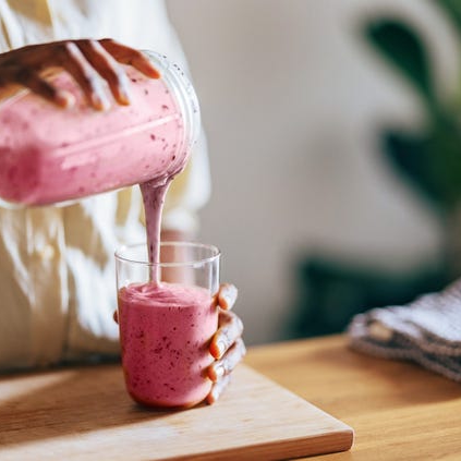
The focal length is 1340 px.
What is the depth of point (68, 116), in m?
0.890
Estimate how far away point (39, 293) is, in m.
1.152
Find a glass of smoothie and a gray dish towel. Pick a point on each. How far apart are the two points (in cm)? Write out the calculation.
Glass of smoothie: at (168, 320), depth: about 103.9 cm
Gray dish towel: at (439, 331), depth: about 119.6 cm
Offset in the image plane: about 24.5 cm
Depth offset = 119.6 - 103.9 = 15.7 cm
Distance = sqrt(offset in the image plane^2 + depth offset^2) = sqrt(24.5^2 + 15.7^2) = 29.1 cm
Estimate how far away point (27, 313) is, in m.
1.152
